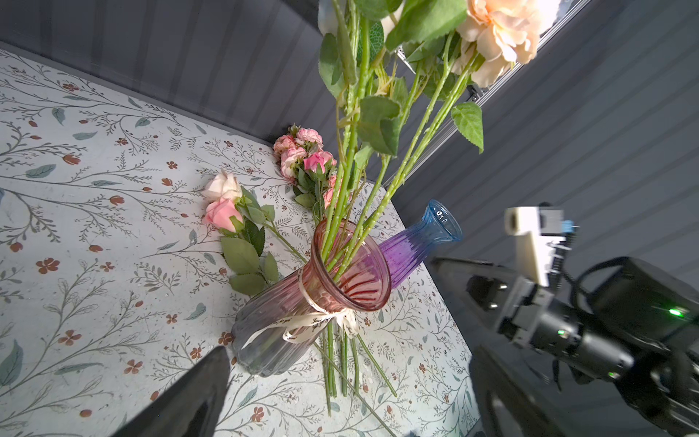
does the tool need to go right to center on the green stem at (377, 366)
Yes
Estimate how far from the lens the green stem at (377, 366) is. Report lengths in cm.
Looking through the camera, the green stem at (377, 366) is about 45.8 centimeters away.
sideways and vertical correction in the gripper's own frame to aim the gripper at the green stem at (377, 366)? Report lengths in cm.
In the end effector's frame, pointing the fingers straight at the green stem at (377, 366) calls for a shift of 5.5 centimeters right and 34.8 centimeters down.
